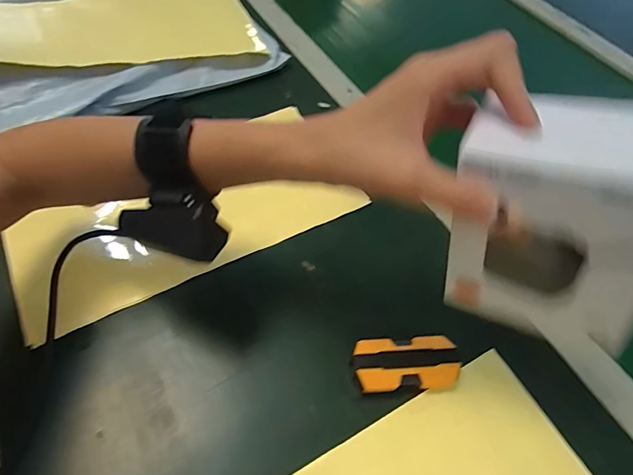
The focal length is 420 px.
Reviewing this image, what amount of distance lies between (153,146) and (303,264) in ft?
0.574

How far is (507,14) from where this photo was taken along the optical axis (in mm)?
824

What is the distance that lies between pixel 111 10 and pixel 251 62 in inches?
8.50

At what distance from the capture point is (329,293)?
0.366 m

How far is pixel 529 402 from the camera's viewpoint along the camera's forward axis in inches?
12.47

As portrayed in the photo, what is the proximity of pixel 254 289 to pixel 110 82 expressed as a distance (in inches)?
11.73

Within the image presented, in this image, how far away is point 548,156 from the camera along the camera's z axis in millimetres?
187

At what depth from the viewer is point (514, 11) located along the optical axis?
81.5 centimetres

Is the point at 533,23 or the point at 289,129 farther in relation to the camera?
the point at 533,23

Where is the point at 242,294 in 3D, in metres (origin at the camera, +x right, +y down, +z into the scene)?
(-0.065, 0.050, 0.364)

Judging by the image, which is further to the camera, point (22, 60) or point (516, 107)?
point (22, 60)

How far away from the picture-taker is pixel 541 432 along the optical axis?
0.303 meters

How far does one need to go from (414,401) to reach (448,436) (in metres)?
0.033

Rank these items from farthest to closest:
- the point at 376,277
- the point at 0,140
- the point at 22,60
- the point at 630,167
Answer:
1. the point at 22,60
2. the point at 376,277
3. the point at 0,140
4. the point at 630,167

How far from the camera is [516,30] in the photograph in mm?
810

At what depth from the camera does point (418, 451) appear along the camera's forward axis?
0.295 metres

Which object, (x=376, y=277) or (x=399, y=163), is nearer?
(x=399, y=163)

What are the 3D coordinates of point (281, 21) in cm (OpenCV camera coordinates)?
(-5.1, -31.9, 61.5)

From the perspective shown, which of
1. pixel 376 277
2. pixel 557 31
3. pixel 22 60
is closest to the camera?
pixel 376 277

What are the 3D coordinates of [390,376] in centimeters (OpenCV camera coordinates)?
(5.4, 10.2, 30.5)

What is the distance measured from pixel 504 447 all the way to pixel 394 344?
0.339 feet

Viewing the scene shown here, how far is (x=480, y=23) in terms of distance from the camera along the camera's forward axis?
0.867 m

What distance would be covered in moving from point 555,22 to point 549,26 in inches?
0.59
